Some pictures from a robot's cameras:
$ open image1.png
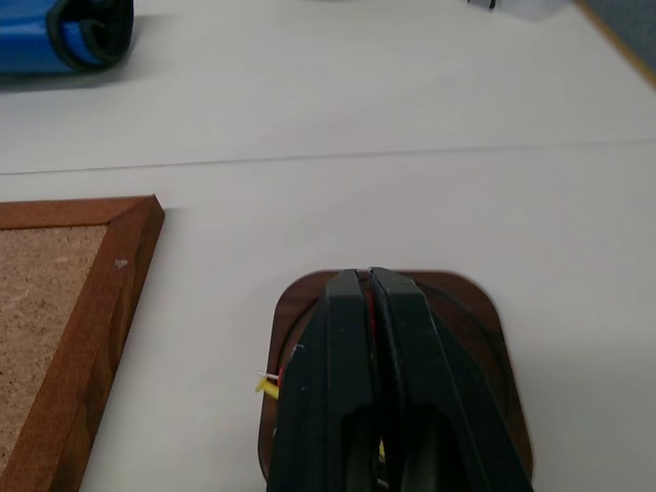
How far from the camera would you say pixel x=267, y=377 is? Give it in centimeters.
16
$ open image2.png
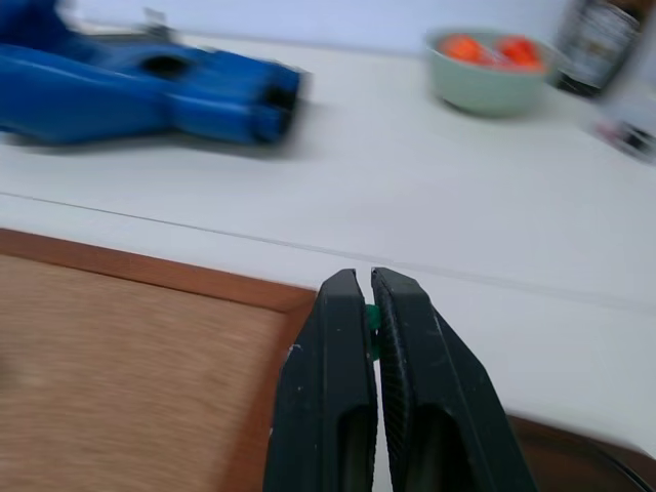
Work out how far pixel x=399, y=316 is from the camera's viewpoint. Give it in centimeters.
7
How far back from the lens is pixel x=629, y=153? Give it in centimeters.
41
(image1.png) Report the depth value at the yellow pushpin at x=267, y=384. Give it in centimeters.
16
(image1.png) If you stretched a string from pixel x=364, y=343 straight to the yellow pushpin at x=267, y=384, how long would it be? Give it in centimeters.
10
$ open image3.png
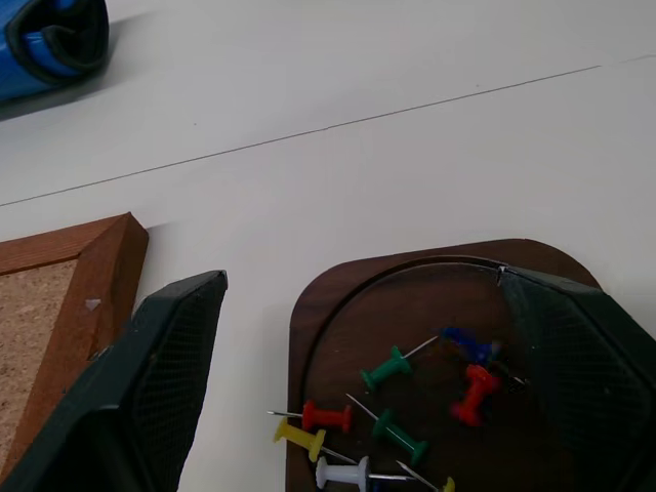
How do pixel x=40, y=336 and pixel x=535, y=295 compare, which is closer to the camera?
pixel x=535, y=295
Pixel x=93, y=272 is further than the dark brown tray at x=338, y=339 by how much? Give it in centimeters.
3
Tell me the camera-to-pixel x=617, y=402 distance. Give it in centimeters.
6
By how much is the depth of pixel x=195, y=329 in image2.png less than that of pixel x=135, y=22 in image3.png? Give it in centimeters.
16
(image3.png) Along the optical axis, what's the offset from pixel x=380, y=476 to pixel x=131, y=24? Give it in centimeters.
26
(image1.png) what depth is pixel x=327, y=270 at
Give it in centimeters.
20
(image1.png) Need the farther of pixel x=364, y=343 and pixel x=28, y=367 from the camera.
pixel x=28, y=367
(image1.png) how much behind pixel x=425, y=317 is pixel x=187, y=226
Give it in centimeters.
16
